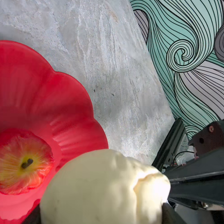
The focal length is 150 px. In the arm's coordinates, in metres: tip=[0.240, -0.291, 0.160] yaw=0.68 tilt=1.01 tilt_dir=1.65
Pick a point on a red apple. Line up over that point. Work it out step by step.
Red apple: pixel (16, 162)
Spot straight below the gripper: (100, 210)
Gap right in the picture ≈ -0.031 m
Gap up in the picture ≈ 0.032 m
Picture right, in the arm's axes = (cos(yaw), sin(yaw)) = (cos(0.68), sin(0.68)) = (0.778, 0.629)
Picture up, in the arm's axes = (-sin(yaw), cos(yaw)) = (-0.629, 0.778)
Move = gap right × picture right + gap up × picture up = -0.031 × (0.778, 0.629) + 0.032 × (-0.629, 0.778) = (-0.044, 0.005) m
New position = tip + move = (0.240, -0.291) + (-0.044, 0.005) = (0.196, -0.286) m
Distance to move = √((-0.044)² + 0.005²) = 0.044 m
Lined up before the move (within 0.02 m)? 0.044 ≥ 0.02, so no
